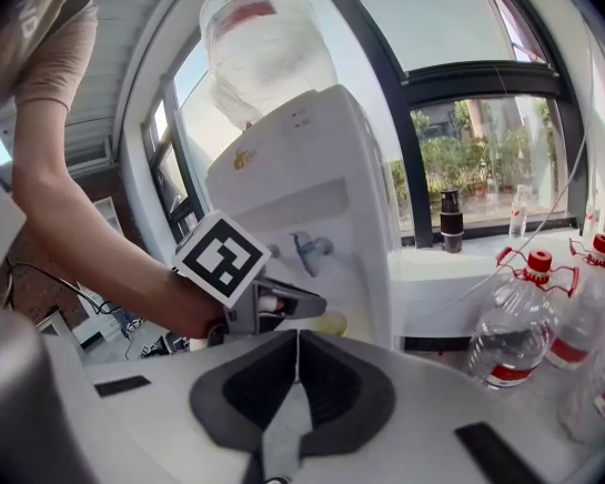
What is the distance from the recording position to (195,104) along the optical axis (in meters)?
1.07

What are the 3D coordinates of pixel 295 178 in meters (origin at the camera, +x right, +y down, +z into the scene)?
(-0.008, -0.078, 0.199)

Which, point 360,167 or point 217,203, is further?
point 217,203

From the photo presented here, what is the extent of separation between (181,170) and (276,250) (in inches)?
64.66

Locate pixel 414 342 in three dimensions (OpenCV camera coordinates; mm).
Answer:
(433, 383, 516)

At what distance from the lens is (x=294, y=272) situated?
30.5 cm

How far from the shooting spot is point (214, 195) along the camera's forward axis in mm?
296

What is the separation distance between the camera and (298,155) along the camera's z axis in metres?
0.18

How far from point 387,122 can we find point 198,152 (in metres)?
1.48

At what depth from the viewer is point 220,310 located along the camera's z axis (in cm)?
16.0

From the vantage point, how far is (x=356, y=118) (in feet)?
0.48

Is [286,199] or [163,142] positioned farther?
[163,142]

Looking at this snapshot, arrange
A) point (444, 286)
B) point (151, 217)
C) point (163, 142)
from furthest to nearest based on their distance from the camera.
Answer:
point (151, 217) → point (163, 142) → point (444, 286)

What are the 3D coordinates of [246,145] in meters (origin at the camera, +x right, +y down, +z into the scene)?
(-0.076, -0.134, 0.209)

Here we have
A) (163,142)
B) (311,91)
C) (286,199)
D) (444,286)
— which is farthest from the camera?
(163,142)

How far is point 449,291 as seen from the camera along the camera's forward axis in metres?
0.44

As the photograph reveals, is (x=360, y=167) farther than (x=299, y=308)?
No

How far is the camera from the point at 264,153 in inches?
7.95

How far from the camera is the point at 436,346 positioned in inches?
17.92

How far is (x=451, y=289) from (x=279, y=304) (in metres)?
0.58

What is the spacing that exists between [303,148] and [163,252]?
240.2 centimetres

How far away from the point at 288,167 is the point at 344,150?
0.07 meters

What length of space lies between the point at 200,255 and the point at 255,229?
181 mm
